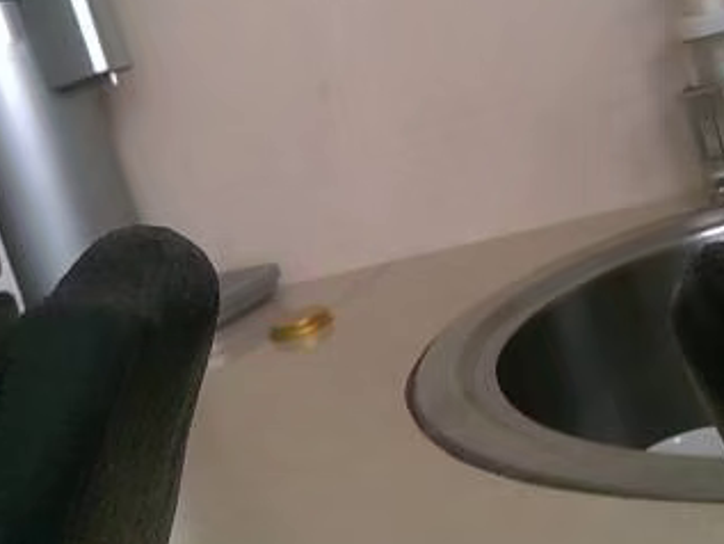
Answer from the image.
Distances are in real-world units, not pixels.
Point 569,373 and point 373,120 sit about thirty-five centimetres from each other.
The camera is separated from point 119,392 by seven centimetres.
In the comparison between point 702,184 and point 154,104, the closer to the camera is point 702,184.
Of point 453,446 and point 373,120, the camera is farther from point 373,120.
